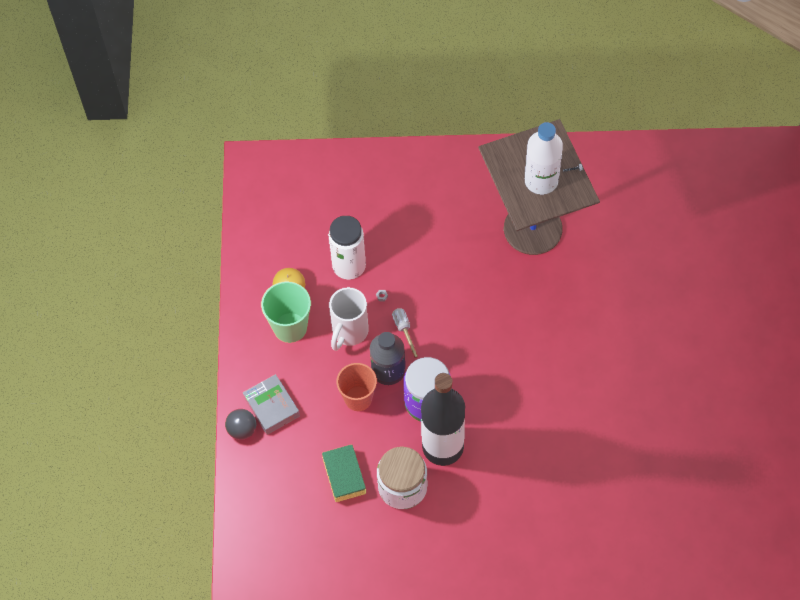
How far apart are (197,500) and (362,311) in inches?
33.25

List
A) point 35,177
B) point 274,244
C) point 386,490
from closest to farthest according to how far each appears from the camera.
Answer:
1. point 386,490
2. point 274,244
3. point 35,177

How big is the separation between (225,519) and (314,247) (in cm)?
56.5

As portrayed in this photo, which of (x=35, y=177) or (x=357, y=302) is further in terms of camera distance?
(x=35, y=177)

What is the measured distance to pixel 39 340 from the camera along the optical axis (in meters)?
4.069

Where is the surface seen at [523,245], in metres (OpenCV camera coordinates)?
(0.236, -0.104, 3.351)

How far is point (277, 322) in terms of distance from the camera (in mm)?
3295

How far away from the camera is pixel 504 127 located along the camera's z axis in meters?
4.293

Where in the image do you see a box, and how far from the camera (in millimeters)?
(271, 404), 3196 millimeters

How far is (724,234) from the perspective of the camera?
336.1 cm

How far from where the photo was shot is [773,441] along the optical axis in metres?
3.176

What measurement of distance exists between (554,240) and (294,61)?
4.170ft

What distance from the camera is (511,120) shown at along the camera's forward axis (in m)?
4.301

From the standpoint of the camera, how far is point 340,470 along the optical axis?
313.7 centimetres

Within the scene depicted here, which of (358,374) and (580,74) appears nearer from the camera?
(358,374)

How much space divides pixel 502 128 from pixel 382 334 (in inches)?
50.51

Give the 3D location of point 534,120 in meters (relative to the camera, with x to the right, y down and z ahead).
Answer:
(0.329, -0.439, 4.300)

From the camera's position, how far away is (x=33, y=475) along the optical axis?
12.875 ft

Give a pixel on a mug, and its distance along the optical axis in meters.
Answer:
(348,318), 3.296 meters
